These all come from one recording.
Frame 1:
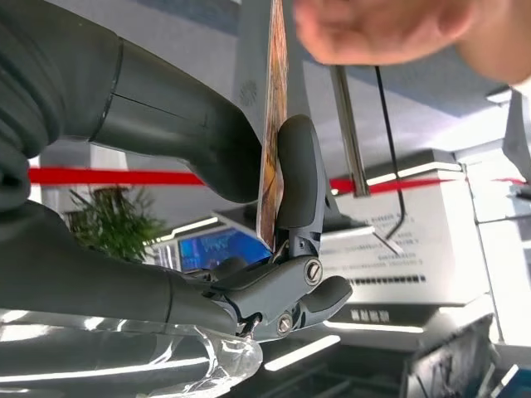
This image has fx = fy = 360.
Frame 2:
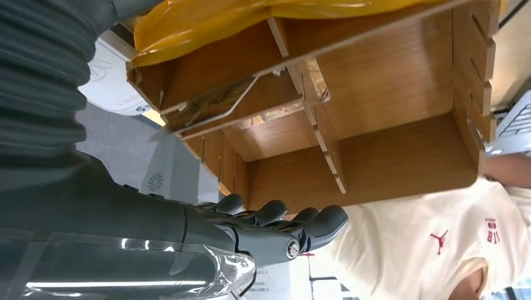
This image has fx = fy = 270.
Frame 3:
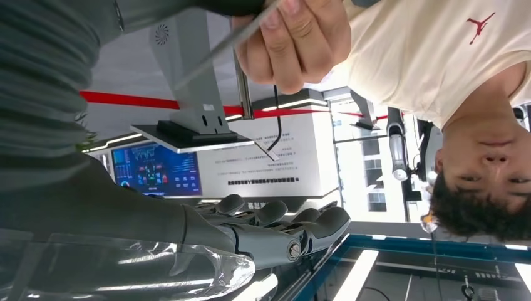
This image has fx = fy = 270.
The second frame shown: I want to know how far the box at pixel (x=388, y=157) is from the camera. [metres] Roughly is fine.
0.2 m
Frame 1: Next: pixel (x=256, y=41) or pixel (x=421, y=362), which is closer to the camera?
pixel (x=256, y=41)
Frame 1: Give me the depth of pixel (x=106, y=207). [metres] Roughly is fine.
2.6 m
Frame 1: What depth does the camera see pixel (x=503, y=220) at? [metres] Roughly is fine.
5.4 m
